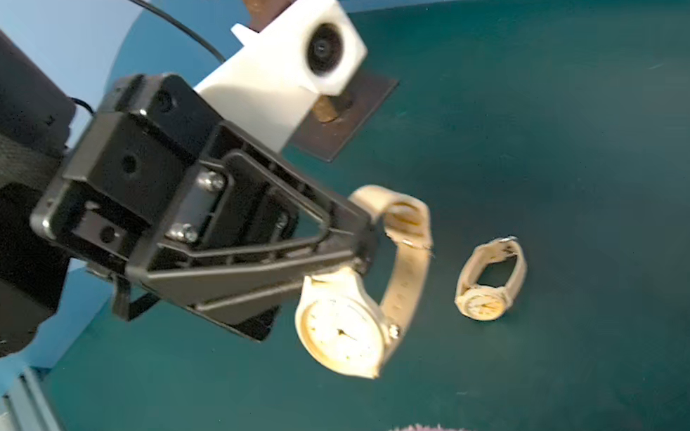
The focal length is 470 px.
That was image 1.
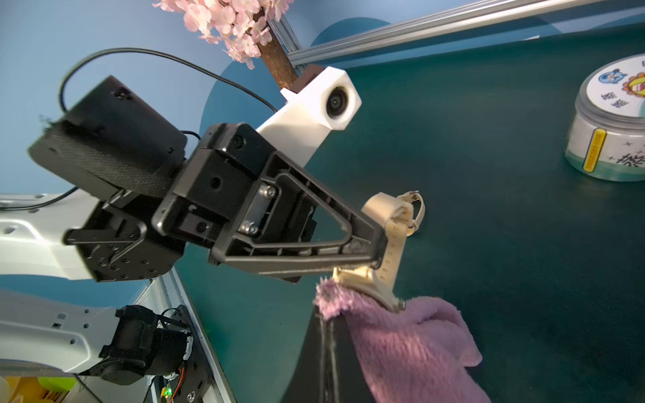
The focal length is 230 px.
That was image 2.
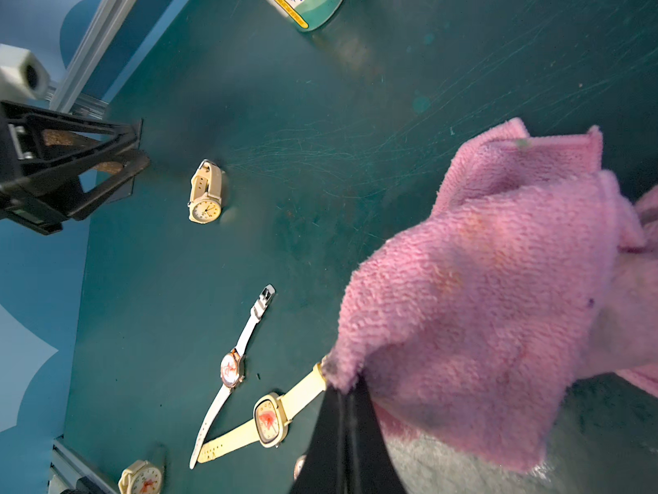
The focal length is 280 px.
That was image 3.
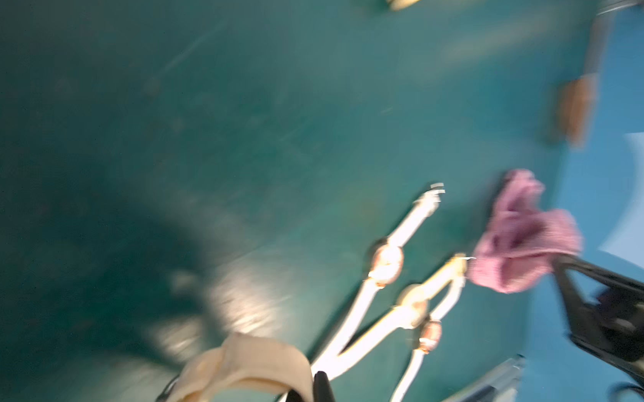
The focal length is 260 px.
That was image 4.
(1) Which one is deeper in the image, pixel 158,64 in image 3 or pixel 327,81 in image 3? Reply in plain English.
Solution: Between pixel 327,81 in image 3 and pixel 158,64 in image 3, the more distant from the lens is pixel 158,64 in image 3.
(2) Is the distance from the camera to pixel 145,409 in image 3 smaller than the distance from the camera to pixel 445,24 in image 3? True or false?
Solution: False.
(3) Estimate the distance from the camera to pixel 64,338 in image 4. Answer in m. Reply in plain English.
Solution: Pixel 64,338 in image 4 has a depth from the camera of 0.081 m.
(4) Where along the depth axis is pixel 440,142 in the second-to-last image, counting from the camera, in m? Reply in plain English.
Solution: The camera is separated from pixel 440,142 in the second-to-last image by 0.182 m.
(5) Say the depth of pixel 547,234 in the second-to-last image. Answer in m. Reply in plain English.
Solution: The depth of pixel 547,234 in the second-to-last image is 0.088 m.
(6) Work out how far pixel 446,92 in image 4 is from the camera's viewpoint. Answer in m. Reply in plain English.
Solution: The depth at pixel 446,92 in image 4 is 0.231 m.
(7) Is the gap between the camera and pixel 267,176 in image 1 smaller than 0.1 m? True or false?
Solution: False.
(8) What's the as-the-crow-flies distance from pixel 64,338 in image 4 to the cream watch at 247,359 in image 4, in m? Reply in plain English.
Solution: The real-world distance between pixel 64,338 in image 4 and the cream watch at 247,359 in image 4 is approximately 0.068 m.
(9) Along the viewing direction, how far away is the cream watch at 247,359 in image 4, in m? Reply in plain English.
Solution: Along the camera's viewing axis, the cream watch at 247,359 in image 4 is 0.076 m out.
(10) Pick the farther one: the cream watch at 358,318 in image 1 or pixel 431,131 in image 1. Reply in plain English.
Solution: Of the cream watch at 358,318 in image 1 and pixel 431,131 in image 1, the one with the larger depth is pixel 431,131 in image 1.
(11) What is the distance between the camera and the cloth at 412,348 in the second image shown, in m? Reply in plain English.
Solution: Along the camera's viewing axis, the cloth at 412,348 in the second image shown is 0.094 m out.
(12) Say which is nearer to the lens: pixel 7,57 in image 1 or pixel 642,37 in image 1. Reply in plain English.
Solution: Pixel 7,57 in image 1 and pixel 642,37 in image 1 differ in depth, and the closer of them is pixel 7,57 in image 1.
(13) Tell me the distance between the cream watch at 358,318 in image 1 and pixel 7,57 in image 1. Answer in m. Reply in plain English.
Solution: Going straight from the cream watch at 358,318 in image 1 to pixel 7,57 in image 1 covers 0.178 m.
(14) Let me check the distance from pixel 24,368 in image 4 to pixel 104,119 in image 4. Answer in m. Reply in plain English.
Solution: The direct distance between pixel 24,368 in image 4 and pixel 104,119 in image 4 works out to 0.083 m.
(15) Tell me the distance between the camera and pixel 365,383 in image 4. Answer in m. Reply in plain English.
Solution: Judging by eye, pixel 365,383 in image 4 is 0.197 m from the camera.
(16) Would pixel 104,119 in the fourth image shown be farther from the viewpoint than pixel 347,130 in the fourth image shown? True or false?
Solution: False.
